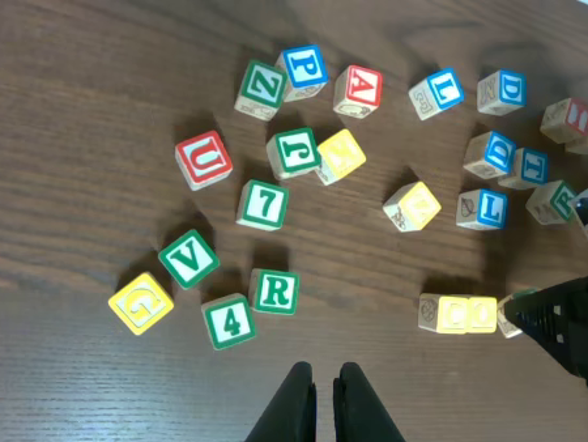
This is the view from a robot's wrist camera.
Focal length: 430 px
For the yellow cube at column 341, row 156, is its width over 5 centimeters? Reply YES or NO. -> NO
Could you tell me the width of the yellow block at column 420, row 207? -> 2.9 centimeters or so.
